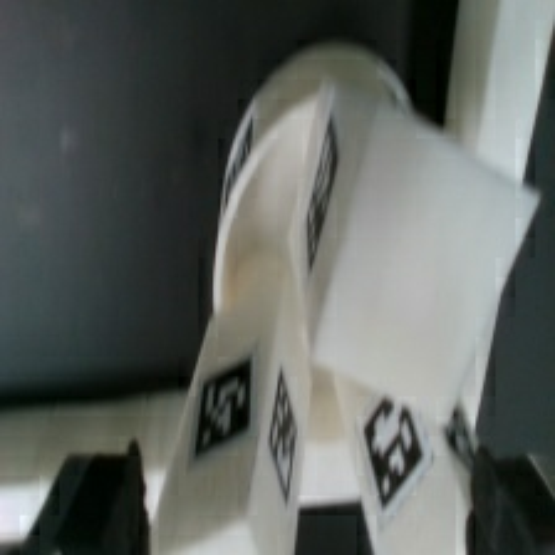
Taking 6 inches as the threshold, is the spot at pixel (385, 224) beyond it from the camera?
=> no
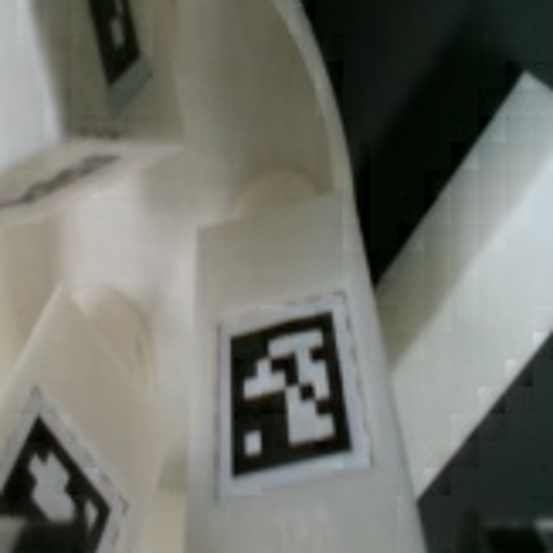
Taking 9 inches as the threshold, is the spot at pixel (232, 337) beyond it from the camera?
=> no
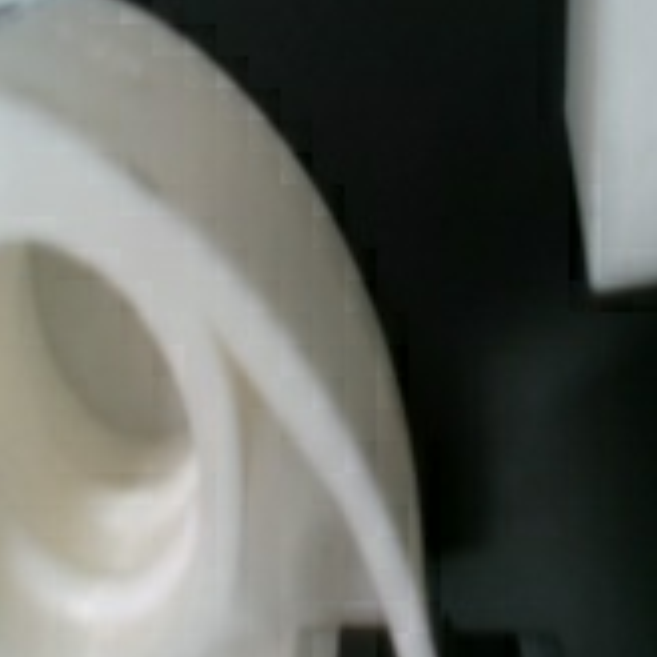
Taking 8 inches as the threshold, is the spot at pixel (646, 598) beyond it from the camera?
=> no
